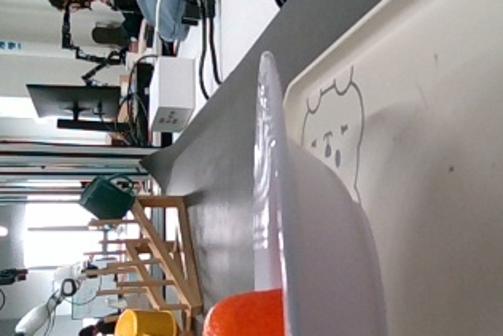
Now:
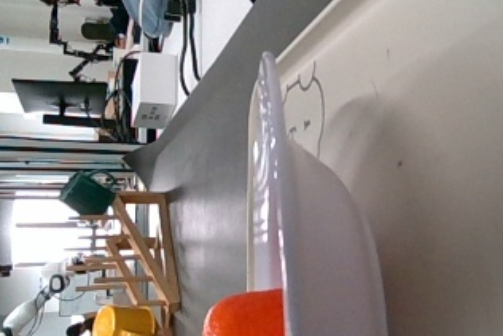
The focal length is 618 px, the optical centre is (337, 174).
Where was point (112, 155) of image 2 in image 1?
[128, 159]
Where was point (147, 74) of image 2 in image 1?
[164, 78]
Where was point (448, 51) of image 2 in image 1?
out of view
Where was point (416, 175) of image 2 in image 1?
[469, 181]
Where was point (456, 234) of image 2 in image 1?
out of view
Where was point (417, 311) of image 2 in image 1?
[473, 316]
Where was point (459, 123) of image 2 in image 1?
out of view
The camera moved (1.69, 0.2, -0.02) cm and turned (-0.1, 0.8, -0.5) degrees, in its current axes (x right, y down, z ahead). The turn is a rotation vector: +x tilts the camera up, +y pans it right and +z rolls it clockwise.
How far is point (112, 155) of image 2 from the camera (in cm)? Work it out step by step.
In image 1: (128, 159)
Lens distortion: small
Corrected for the turn = (128, 159) rotated by (0.1, -0.8, 0.5) degrees = (118, 156)
Parallax in x = 118 − 112 = 6 px, too small to triangulate
Depth ≈ 142.5 cm
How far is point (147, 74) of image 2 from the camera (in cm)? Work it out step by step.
In image 1: (164, 78)
Lens distortion: small
Corrected for the turn = (164, 78) rotated by (0.1, -0.8, 0.5) degrees = (155, 75)
Parallax in x = 155 − 147 = 8 px, too small to triangulate
Depth ≈ 109.4 cm
